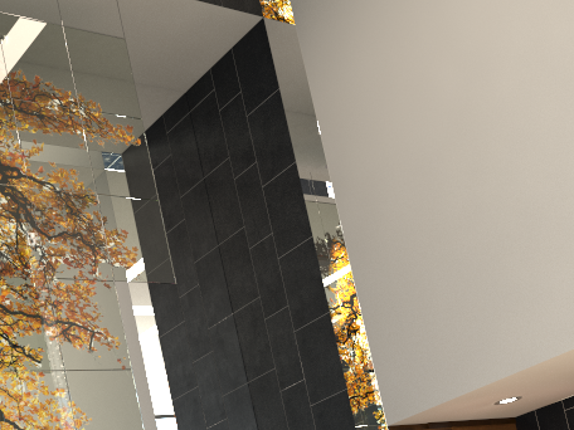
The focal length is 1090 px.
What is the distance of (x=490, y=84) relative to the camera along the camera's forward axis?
669 cm

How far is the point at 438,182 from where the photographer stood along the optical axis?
6.93 metres

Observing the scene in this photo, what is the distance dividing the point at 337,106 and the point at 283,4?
0.97 meters

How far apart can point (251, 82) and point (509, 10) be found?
94.8 inches

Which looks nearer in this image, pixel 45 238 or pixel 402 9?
pixel 45 238

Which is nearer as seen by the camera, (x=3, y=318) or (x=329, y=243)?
(x=3, y=318)

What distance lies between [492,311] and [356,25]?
222 cm

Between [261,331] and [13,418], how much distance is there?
102 inches

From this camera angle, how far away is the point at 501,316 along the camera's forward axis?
6433 millimetres

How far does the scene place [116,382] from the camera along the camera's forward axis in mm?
6484

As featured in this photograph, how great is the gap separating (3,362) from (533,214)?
310 cm

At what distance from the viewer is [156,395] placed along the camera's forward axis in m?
7.73

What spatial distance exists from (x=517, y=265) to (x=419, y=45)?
160 centimetres

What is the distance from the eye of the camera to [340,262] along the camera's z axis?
24.9 feet

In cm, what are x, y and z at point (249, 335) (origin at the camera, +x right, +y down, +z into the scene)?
(-28, 90, 831)

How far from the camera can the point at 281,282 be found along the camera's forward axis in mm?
8055

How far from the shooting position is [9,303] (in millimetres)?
6290

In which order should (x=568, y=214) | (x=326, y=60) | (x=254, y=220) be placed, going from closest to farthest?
(x=568, y=214) → (x=326, y=60) → (x=254, y=220)

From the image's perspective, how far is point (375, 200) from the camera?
7.36 metres

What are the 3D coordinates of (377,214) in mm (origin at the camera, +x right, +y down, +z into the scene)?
(590, 4, 7335)

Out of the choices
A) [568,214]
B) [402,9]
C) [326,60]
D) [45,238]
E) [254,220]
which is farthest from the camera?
[254,220]

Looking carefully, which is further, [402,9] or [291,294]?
[291,294]

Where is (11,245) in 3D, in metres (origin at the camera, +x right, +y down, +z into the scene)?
(-1.58, 0.19, 6.47)
